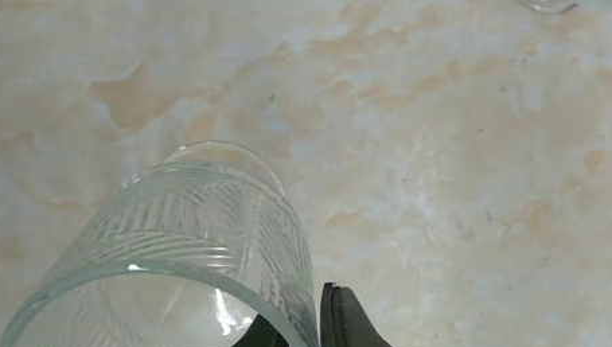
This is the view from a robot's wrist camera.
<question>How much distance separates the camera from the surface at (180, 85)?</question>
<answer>It's about 296 mm away.</answer>
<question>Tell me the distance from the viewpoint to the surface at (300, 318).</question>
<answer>124 mm, roughly.</answer>
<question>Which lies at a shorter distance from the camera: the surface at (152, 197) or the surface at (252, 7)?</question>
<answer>The nearer one is the surface at (152, 197).</answer>
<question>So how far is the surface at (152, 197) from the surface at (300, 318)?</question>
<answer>About 53 mm, straight-line.</answer>
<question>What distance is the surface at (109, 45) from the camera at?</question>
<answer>288 mm.</answer>
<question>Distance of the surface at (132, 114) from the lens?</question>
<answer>I'd say 293 mm.</answer>
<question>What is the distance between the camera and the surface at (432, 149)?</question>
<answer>It's roughly 322 mm from the lens.</answer>
